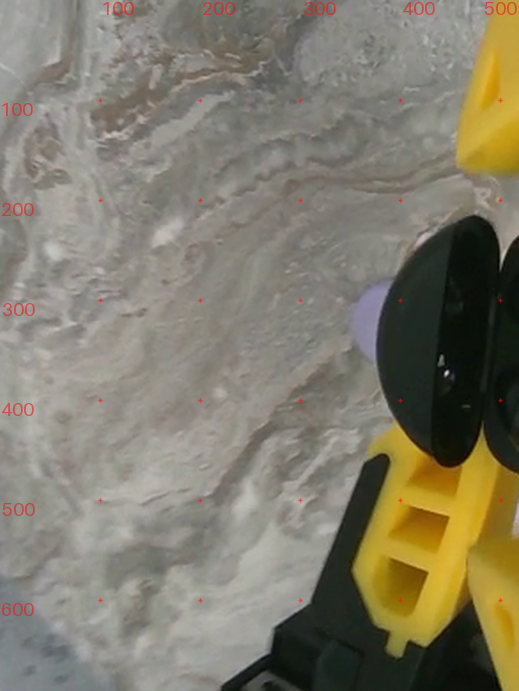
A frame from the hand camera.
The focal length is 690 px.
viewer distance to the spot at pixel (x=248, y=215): 0.43 metres
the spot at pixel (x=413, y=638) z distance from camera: 0.13 metres
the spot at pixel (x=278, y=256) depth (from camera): 0.42 metres
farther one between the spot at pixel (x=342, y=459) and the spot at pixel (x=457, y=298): the spot at pixel (x=342, y=459)
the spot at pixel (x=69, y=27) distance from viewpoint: 0.46 metres
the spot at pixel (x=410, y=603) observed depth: 0.14 metres
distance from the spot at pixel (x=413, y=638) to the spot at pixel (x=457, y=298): 0.07 metres
